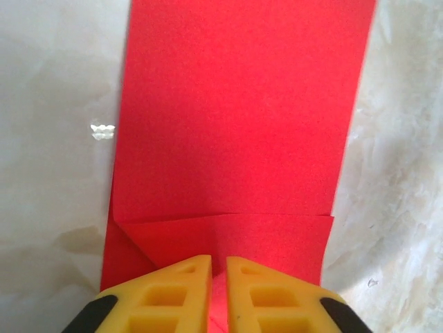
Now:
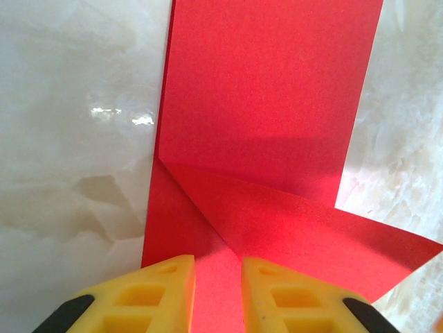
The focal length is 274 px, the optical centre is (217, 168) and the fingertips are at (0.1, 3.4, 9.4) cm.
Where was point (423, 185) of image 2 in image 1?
[425, 192]
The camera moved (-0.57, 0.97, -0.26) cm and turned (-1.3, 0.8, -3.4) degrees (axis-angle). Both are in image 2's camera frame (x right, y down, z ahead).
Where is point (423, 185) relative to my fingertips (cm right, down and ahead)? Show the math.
In image 1: (425, 192)
Lens distortion: small
Corrected for the turn = (425, 192) rotated by (1.3, -0.8, 3.4) degrees = (417, 198)
Disparity in y = 198 - 185 = 13 px
Pixels from centre = 198 - 168 = 30 px
Depth = (focal length × move down - pixels from centre × move ahead) / disparity = (274 × 0.97 - 30 × (-0.26)) / 13 = (265.78 - (-7.8)) / 13 = 273.58 / 13 = 21.0 cm
Right of the camera ≈ 16.1 cm
Down from the camera ≈ 1.3 cm
Offset = (right, down, depth) - fingertips = (16.1, 1.3, 21.0) - (0.1, 3.4, 9.4) = (16.0, -2.1, 11.6) cm
If I closed now, would that point be between the fingertips? no
